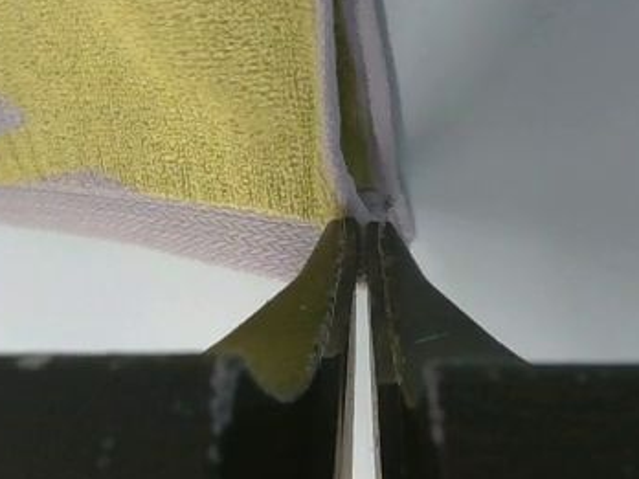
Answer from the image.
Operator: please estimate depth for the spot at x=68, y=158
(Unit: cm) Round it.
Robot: Depth: 19 centimeters.
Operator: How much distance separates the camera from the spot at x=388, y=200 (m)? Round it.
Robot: I'd estimate 0.16 meters.
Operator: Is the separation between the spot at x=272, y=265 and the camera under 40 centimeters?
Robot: yep
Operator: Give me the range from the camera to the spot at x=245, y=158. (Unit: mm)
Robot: The spot at x=245, y=158 sits about 161 millimeters away.
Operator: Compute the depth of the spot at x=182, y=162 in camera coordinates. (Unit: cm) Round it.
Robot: Depth: 17 centimeters.
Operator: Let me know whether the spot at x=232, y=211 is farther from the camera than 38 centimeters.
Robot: nope
